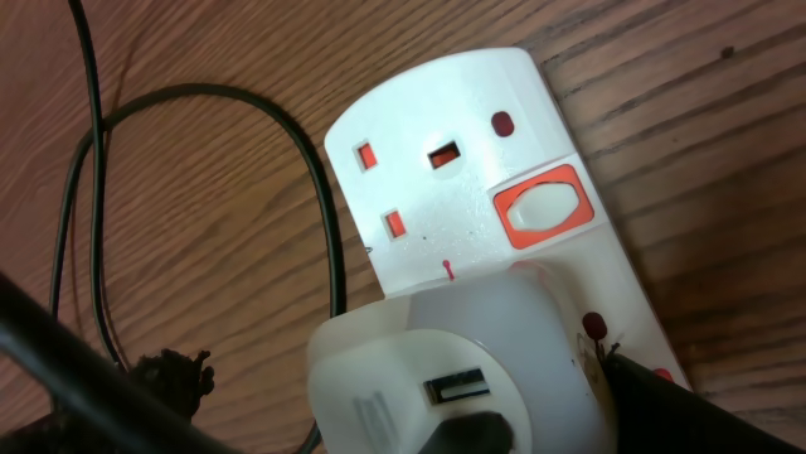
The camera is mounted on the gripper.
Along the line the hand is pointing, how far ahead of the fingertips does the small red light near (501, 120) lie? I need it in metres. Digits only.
0.034
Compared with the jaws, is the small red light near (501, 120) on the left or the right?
right
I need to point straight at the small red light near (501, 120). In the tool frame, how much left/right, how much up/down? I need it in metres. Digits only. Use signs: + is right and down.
0.026, -0.052
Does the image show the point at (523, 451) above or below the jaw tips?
below
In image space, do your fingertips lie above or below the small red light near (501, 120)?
below
